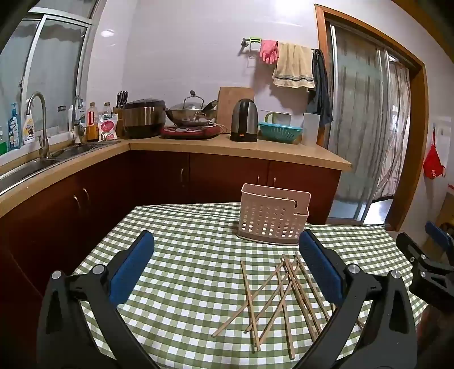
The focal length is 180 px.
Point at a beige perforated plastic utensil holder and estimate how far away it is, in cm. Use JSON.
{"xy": [273, 215], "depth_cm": 42.8}
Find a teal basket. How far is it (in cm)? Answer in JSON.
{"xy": [275, 132], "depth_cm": 97.7}
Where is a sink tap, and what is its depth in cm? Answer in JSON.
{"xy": [81, 132], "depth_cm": 81.2}
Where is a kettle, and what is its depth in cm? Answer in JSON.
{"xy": [245, 117], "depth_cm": 83.2}
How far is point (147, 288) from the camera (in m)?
0.29
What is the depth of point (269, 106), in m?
1.16
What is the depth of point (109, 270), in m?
0.07
